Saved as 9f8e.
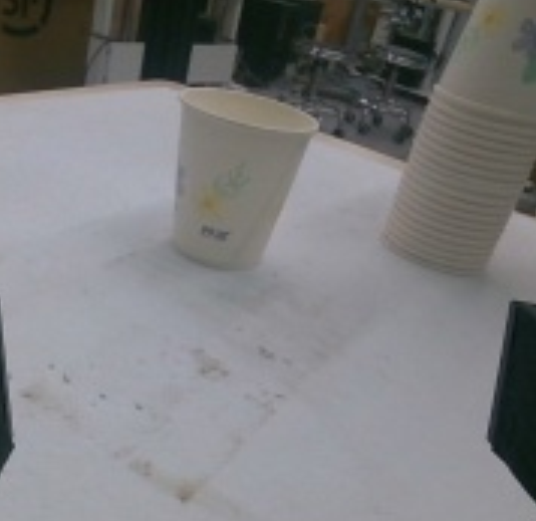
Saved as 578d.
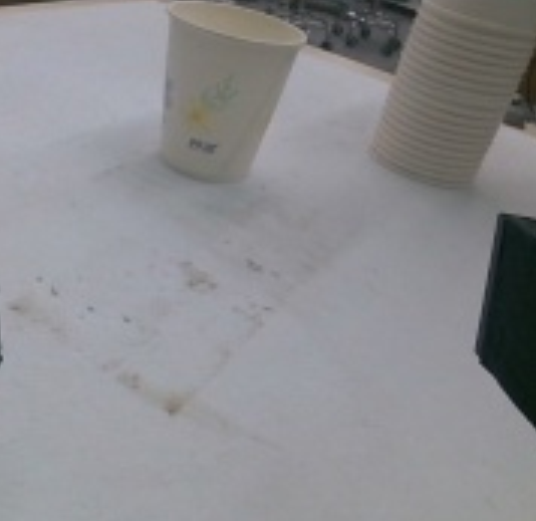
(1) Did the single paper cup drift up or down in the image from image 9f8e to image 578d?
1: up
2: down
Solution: 1: up
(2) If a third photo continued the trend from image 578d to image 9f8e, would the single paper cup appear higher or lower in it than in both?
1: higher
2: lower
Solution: 2: lower
